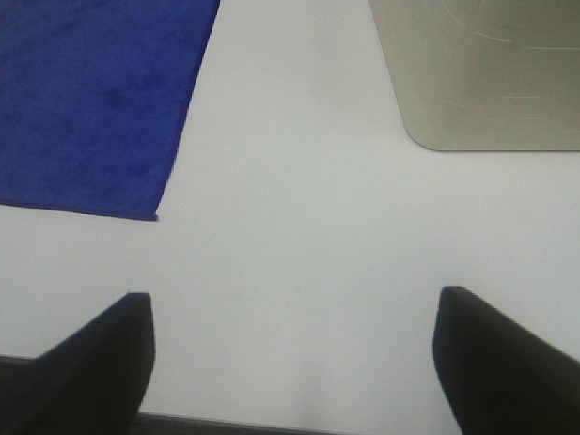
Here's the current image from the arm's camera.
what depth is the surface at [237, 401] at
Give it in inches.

12.0 in or so.

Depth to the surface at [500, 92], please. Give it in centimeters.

That's 35.2 cm.

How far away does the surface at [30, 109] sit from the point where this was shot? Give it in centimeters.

It's roughly 41.0 cm from the lens.

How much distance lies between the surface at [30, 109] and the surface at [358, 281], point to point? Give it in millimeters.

I'd say 316 mm.

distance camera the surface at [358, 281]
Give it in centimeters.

Its depth is about 35.4 cm.

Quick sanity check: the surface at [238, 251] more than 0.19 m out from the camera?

Yes

